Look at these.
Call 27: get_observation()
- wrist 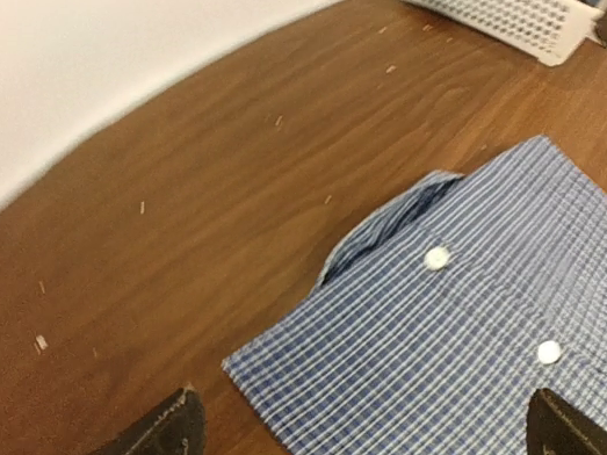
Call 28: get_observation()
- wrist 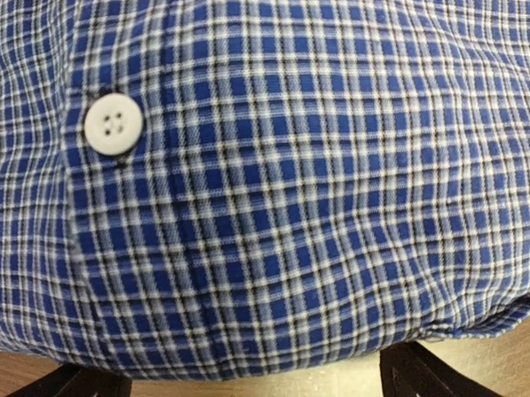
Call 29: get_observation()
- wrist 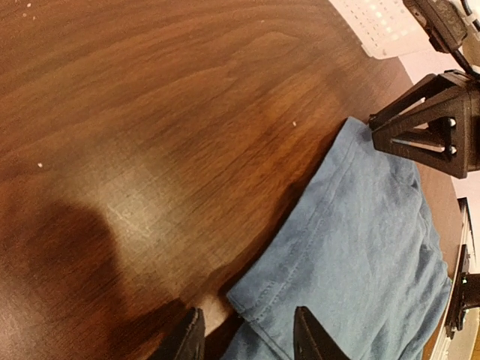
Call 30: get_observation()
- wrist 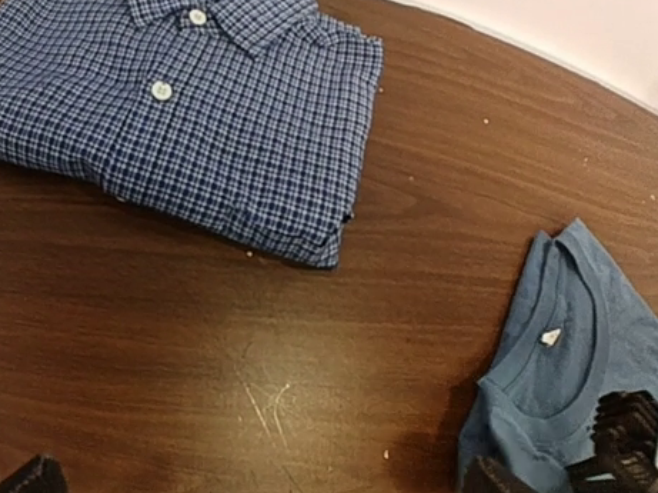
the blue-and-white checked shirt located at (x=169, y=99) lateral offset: 5.9 cm to the left.
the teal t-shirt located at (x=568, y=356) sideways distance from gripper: 23.6 cm to the right.
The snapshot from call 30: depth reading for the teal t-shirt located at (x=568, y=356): 31.1 cm.
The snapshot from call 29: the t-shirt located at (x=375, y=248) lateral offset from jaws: 9.6 cm to the right.
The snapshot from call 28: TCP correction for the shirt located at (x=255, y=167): 0.1 cm to the left / 6.4 cm up.
